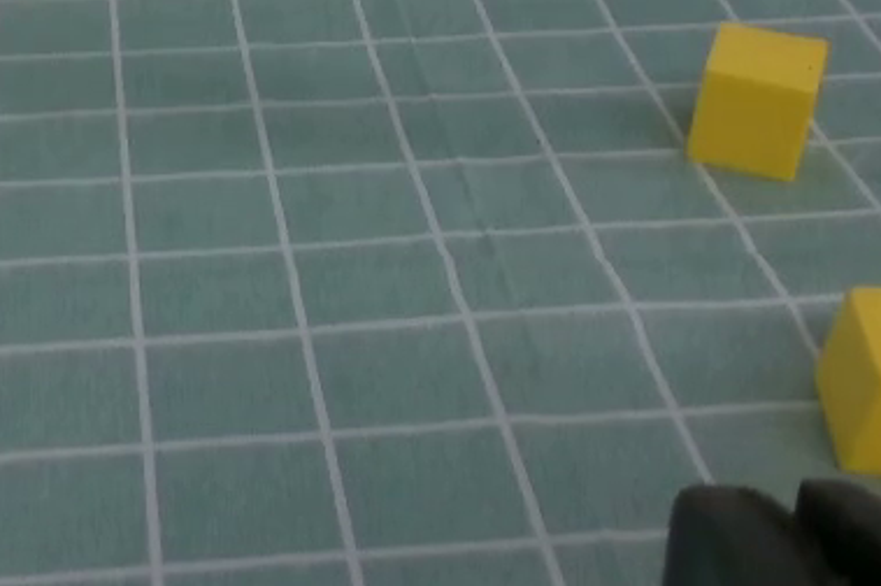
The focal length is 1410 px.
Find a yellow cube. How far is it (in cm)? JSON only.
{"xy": [761, 80], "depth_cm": 47.5}
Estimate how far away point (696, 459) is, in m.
0.387
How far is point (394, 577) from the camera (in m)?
0.354
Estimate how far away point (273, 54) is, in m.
0.560
